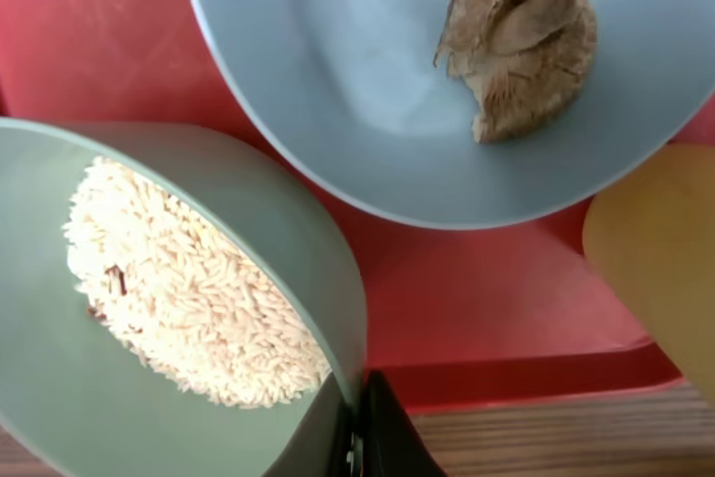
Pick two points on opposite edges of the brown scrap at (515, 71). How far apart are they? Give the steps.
Actual size: about 3.6 cm
Opposite edges: (448, 71), (588, 71)
Size in pixels = 588 - 448 = 140 px
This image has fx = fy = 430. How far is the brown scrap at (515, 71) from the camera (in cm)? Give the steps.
Distance = focal length * actual size / size in pixels = 430 * 3.6 / 140 = 11.1 cm
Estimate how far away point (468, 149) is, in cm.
12.6
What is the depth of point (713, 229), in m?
0.110
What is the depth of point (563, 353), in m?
0.200
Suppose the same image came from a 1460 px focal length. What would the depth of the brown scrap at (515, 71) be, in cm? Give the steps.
Distance = focal length * actual size / size in pixels = 1460 * 3.6 / 140 = 37.5 cm
